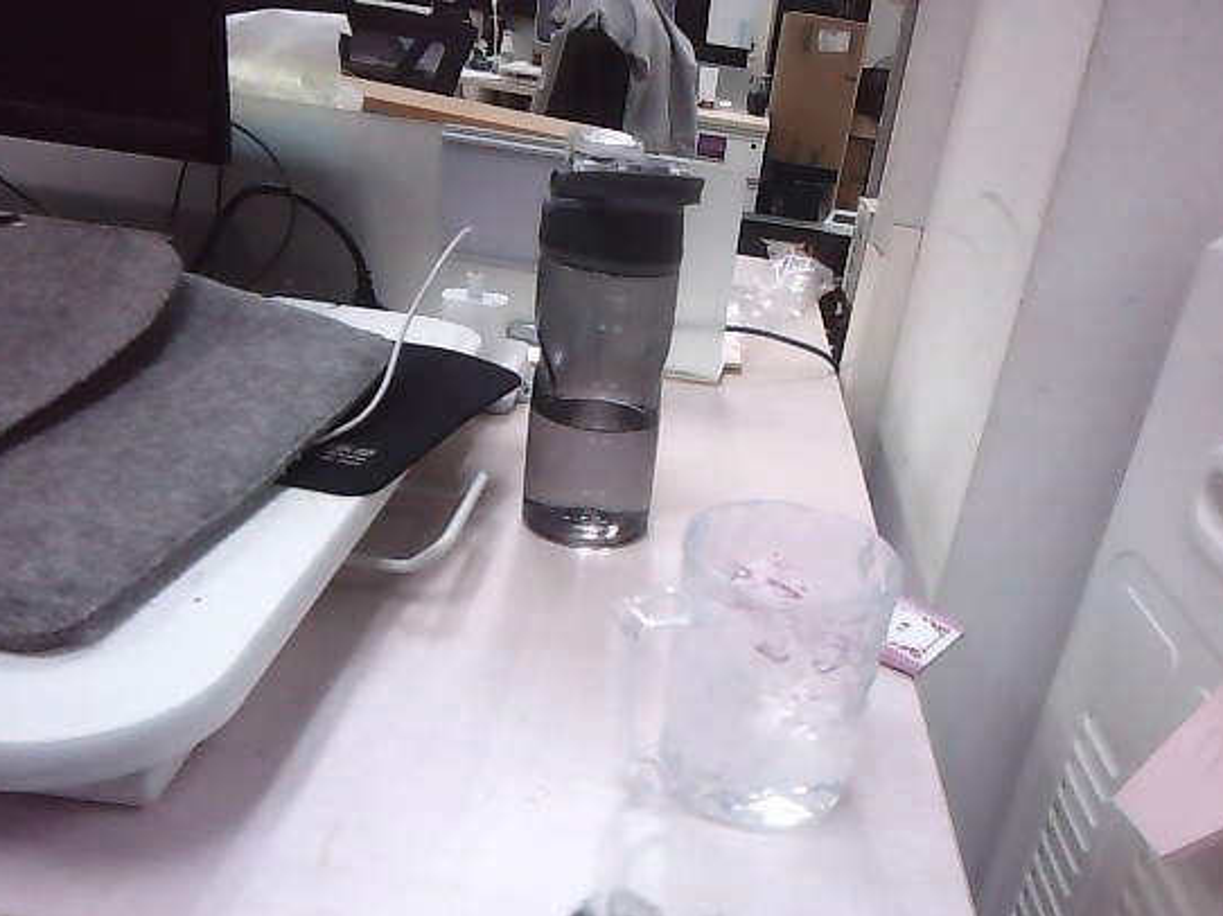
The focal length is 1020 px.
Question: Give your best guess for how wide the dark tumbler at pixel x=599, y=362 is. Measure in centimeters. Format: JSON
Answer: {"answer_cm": 6.4}

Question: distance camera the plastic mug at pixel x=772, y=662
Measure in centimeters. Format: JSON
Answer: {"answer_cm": 34.5}

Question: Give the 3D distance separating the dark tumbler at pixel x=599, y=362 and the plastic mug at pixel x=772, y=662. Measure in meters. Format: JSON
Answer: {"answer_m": 0.225}

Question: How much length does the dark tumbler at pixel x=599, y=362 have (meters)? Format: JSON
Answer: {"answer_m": 0.191}

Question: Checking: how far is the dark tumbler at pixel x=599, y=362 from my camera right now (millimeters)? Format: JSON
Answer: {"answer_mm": 511}

